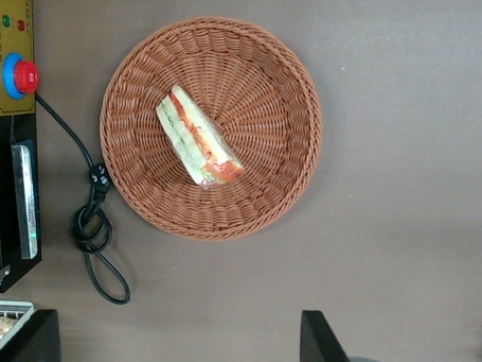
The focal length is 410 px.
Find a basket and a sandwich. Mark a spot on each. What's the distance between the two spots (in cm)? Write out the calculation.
Basket: at (274, 84), depth ≈ 56.0 cm
Sandwich: at (197, 136), depth ≈ 49.6 cm
Difference across the image ≈ 12.9 cm
Depth difference = 56.0 - 49.6 = 6.4 cm
Straight-line distance = sqrt(difference across the image^2 + depth difference^2) = sqrt(12.9^2 + 6.4^2) = 14.4 cm
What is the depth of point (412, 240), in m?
0.615
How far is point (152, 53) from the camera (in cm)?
53.1
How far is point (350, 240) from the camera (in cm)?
62.0
